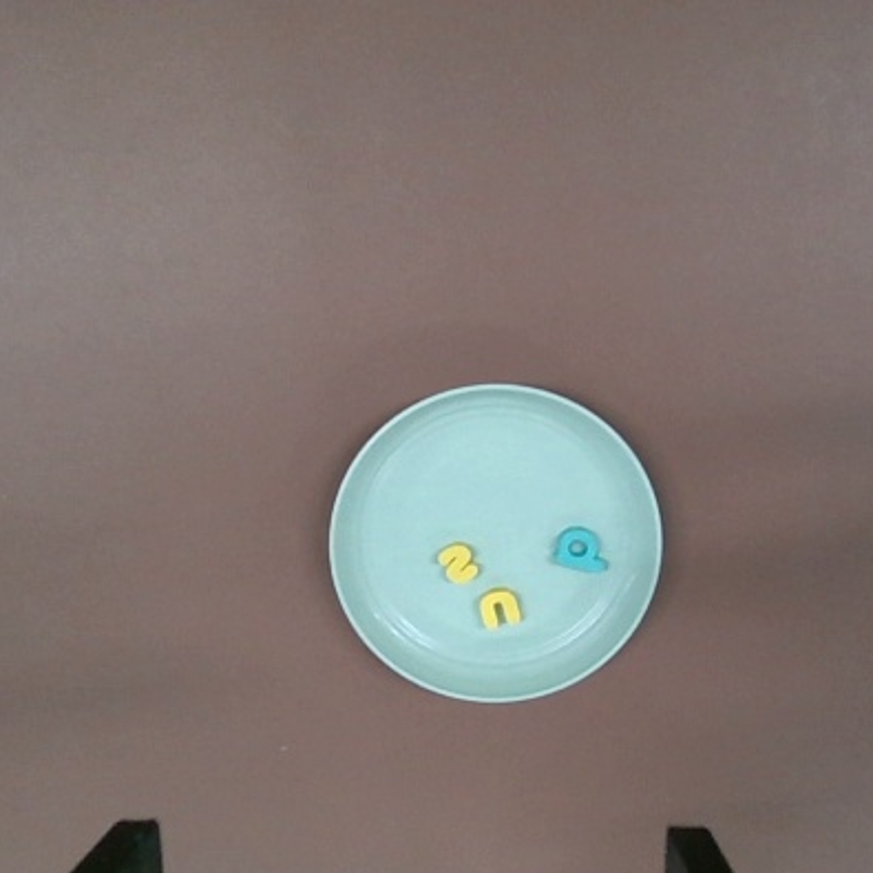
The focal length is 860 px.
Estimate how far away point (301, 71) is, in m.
0.459
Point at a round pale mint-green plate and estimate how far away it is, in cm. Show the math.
Position in the image: (496, 469)
Opposite edges: (330, 543), (659, 543)
Span in pixels = 659 - 330 = 329 px
Physical span ≈ 19.6 cm
Distance = focal length * physical span / span in pixels = 860 * 19.6 / 329 = 51.2 cm
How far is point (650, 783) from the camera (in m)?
0.581
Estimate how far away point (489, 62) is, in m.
0.457
